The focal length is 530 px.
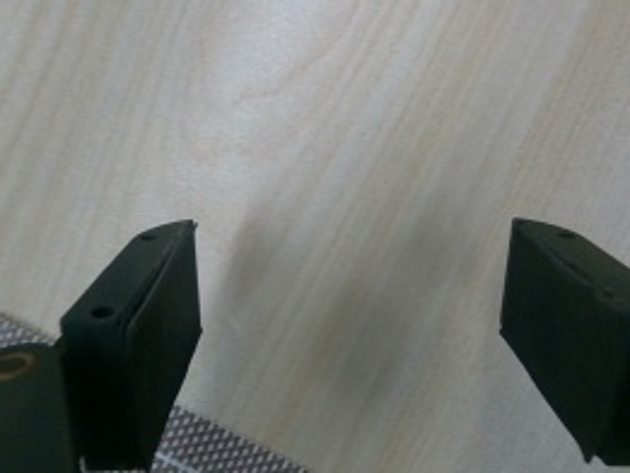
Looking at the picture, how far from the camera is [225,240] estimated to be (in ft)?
0.41

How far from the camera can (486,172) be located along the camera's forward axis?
121 mm

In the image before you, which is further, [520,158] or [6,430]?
[520,158]

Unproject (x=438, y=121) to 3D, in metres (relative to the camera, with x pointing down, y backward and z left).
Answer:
(-0.027, -0.121, -0.029)

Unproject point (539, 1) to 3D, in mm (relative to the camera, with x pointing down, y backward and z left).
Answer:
(-54, -119, -52)

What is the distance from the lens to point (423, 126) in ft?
0.40

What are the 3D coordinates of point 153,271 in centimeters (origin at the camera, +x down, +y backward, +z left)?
(0.5, -7.9, 2.4)

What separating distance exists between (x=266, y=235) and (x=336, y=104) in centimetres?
3.5

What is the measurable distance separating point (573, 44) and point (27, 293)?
142 millimetres

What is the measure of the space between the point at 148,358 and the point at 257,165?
0.201 ft

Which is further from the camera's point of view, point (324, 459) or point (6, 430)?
point (324, 459)

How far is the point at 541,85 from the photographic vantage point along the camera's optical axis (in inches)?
4.70

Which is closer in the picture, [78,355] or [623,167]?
[78,355]

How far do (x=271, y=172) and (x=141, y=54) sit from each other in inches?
1.68

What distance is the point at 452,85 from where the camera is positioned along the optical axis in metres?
0.12

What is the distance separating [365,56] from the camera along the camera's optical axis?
0.12m

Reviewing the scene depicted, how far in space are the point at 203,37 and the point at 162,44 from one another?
0.033ft

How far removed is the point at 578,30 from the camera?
118 mm

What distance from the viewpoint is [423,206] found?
122 millimetres

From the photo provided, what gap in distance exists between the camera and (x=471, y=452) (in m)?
0.12

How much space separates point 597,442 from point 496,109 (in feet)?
0.24
